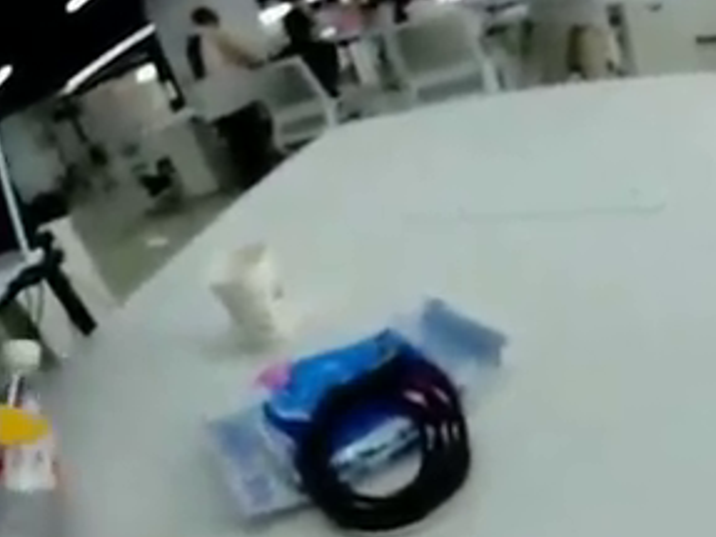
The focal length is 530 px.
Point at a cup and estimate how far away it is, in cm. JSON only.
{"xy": [245, 275], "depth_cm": 45.7}
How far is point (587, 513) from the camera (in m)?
0.251
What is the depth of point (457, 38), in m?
2.407
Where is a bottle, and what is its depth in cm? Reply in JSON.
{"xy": [28, 510], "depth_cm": 31.3}
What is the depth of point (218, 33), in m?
2.901
